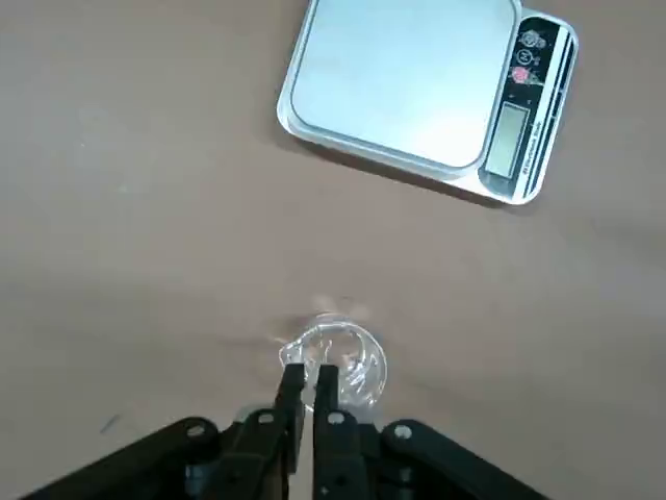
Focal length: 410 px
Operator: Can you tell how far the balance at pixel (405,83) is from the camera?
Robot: I'd say 278 millimetres.
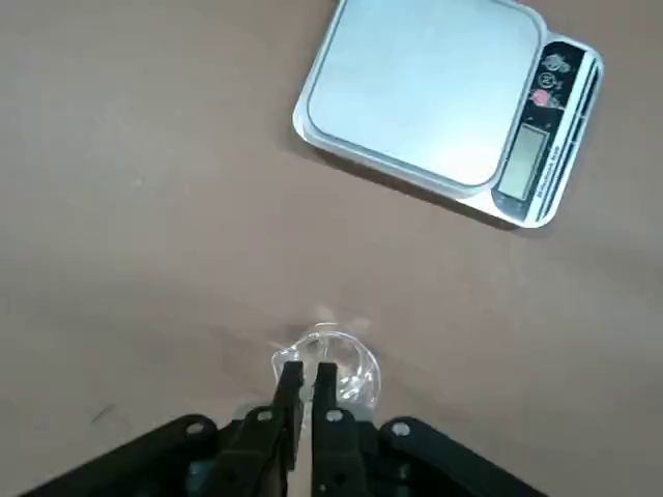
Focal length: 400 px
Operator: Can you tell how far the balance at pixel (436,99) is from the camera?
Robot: I'd say 276 millimetres.
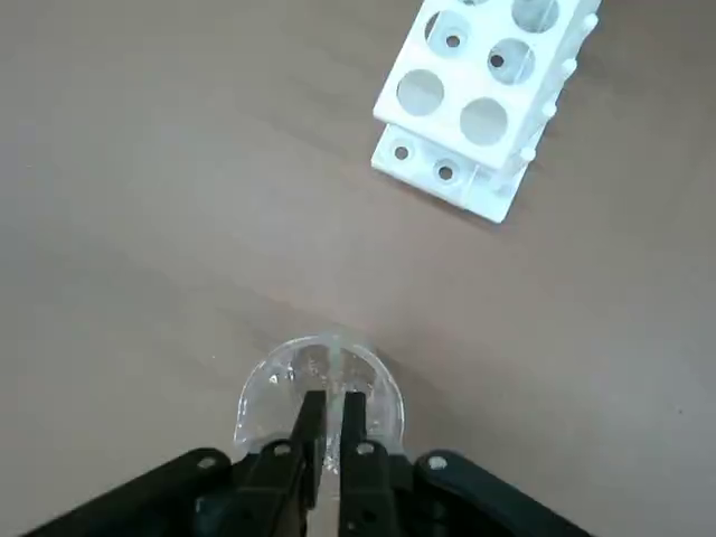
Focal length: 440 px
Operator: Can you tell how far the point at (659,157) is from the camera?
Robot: I'd say 305 millimetres.
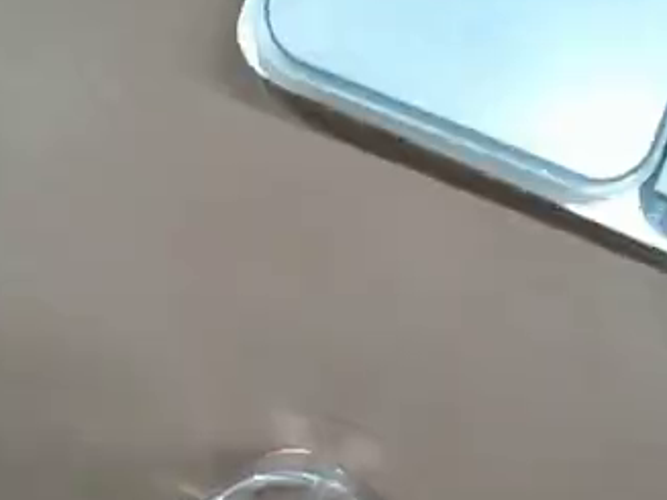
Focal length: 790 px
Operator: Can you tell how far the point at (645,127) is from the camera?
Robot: I'd say 267 millimetres.
